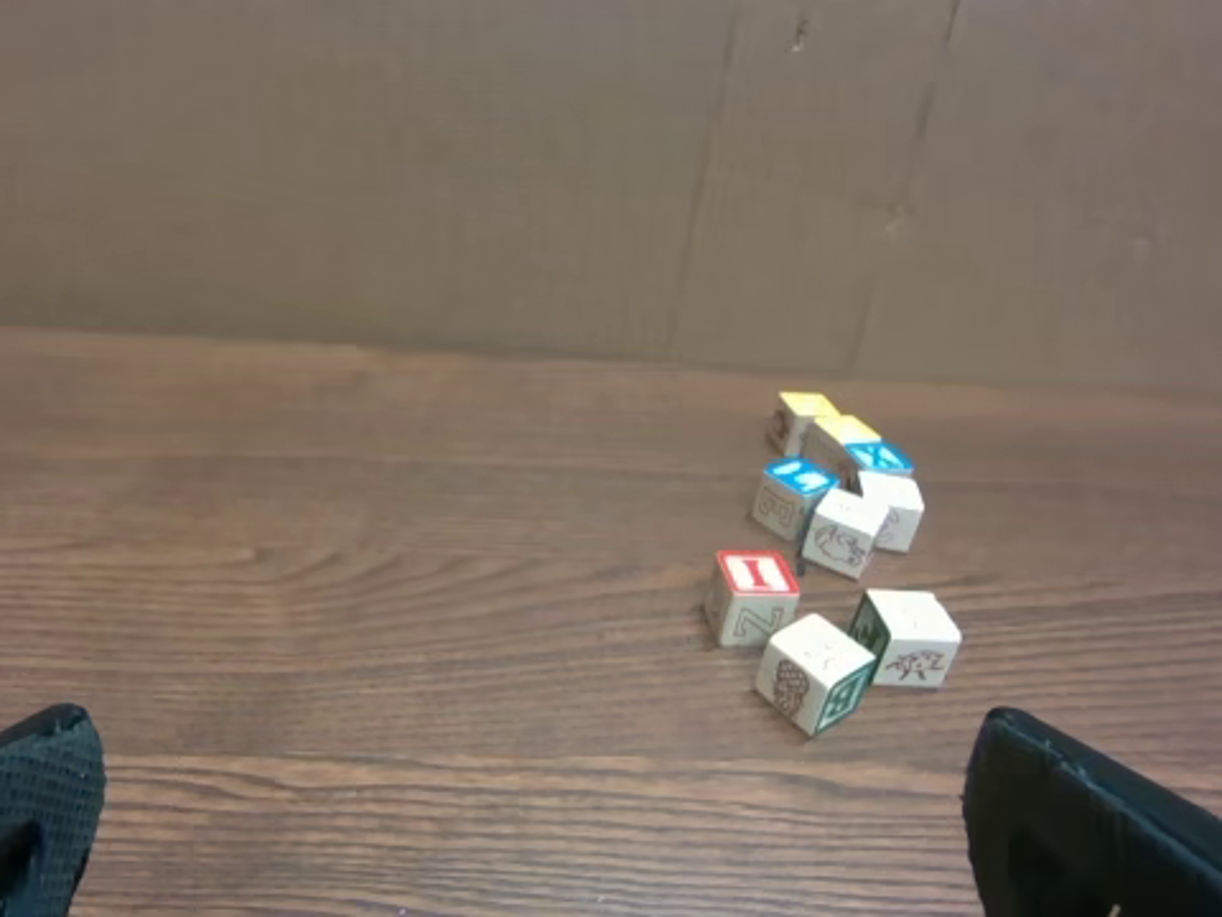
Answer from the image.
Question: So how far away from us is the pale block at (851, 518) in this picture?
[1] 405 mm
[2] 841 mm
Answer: [1]

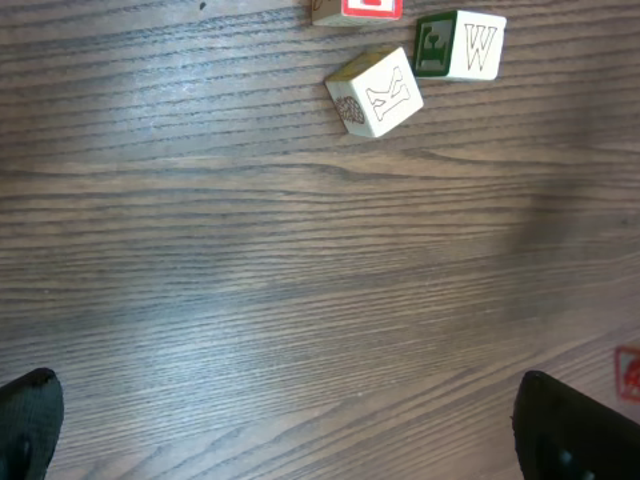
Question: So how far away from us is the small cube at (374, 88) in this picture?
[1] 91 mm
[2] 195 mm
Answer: [2]

